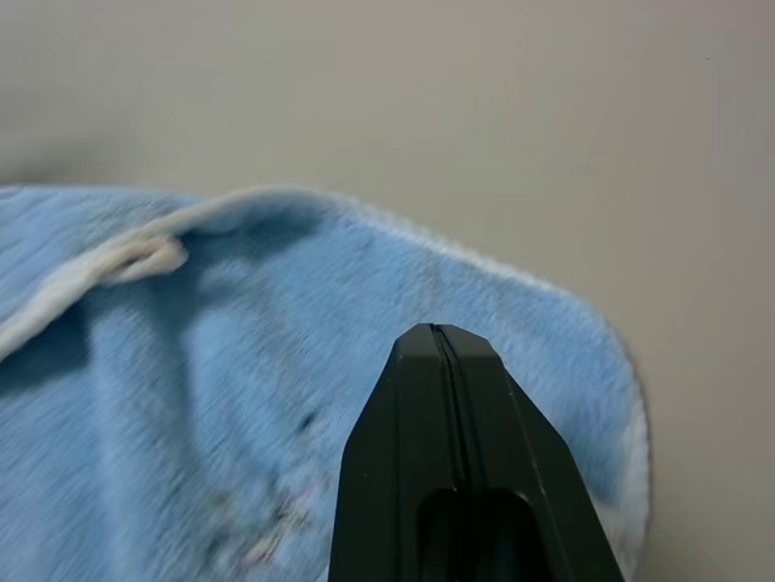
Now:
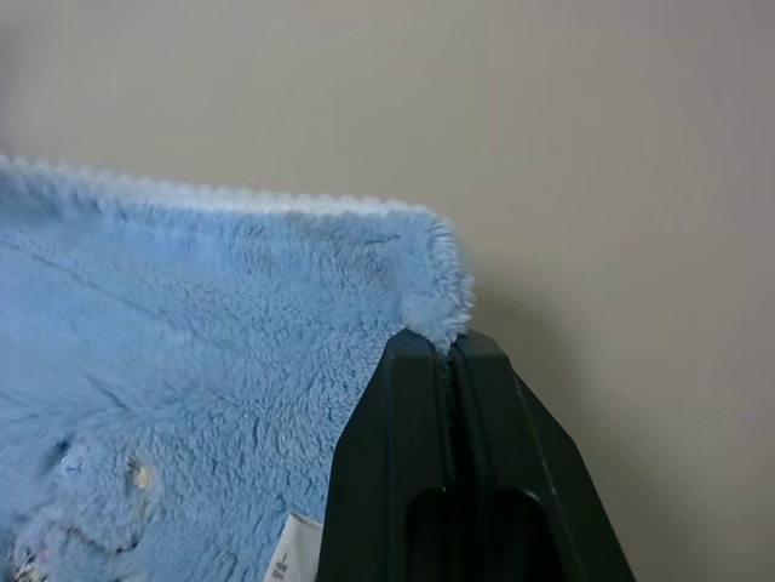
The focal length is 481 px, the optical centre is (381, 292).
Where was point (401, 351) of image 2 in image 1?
on the gripper
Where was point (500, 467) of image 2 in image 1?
on the gripper
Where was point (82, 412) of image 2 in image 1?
hidden
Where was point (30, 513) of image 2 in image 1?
hidden
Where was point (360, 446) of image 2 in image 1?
on the gripper
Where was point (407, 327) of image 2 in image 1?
moved
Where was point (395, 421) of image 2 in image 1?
on the gripper
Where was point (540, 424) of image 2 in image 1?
on the gripper
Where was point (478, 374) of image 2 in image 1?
on the gripper
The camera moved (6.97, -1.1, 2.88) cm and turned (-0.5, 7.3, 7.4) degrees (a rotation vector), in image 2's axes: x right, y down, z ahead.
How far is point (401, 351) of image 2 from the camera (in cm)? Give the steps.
Same point in image 1: it moves with the camera, so can't triangulate
Estimated depth ~ 7.9 cm
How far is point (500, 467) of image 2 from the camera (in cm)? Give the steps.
Same point in image 1: it moves with the camera, so can't triangulate
Estimated depth ~ 6.1 cm
